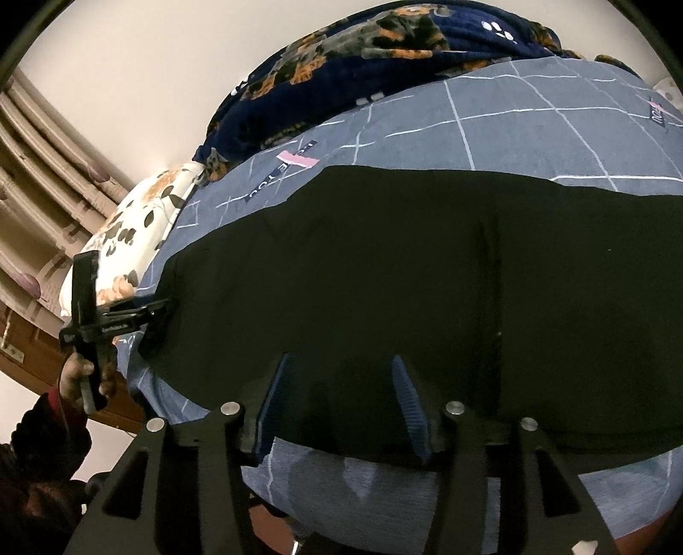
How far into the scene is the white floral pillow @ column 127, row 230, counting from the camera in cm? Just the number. 57.4
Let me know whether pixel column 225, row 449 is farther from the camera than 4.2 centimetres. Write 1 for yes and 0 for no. 1
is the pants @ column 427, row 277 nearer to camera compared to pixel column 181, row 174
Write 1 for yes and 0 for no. 1
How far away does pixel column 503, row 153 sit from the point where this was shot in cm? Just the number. 17.5
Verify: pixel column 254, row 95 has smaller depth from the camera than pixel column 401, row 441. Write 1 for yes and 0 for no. 0
